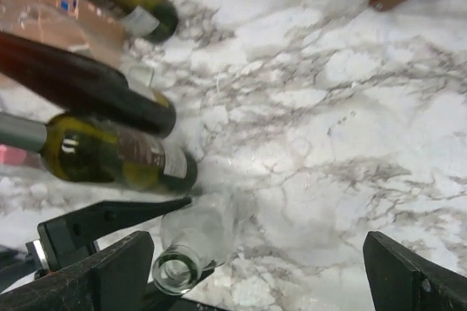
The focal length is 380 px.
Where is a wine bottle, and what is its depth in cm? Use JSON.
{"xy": [69, 78], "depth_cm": 39.9}
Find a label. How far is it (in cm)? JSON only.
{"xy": [141, 23], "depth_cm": 52.3}
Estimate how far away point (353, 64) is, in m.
0.471
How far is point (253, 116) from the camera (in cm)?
51.3
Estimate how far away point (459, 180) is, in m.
0.414
